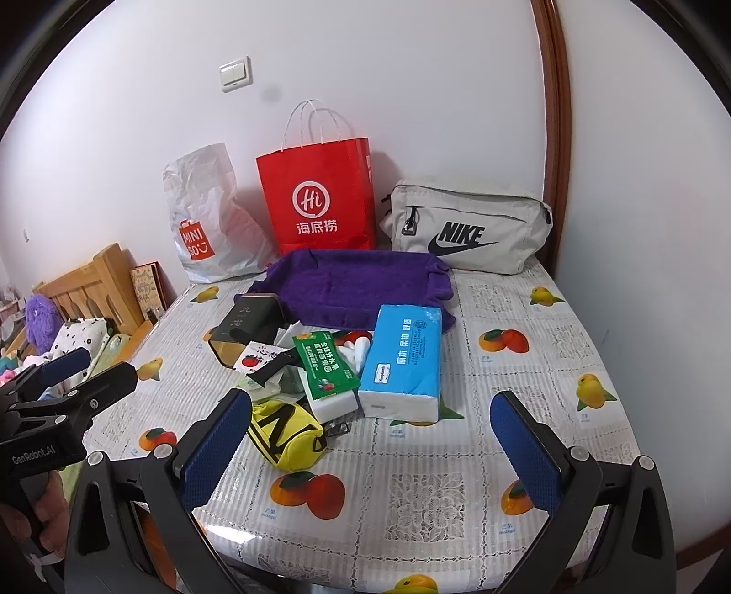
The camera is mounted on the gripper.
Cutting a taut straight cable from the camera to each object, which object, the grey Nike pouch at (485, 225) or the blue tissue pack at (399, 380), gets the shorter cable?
the blue tissue pack
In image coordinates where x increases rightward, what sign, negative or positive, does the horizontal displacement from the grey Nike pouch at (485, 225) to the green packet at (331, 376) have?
negative
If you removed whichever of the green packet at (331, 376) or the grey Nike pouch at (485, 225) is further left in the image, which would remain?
the grey Nike pouch
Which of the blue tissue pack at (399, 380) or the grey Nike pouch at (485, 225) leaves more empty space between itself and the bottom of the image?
the grey Nike pouch
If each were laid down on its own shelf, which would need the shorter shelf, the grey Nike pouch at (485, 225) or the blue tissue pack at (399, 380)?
the blue tissue pack
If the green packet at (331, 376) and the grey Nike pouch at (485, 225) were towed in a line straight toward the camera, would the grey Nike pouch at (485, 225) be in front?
no
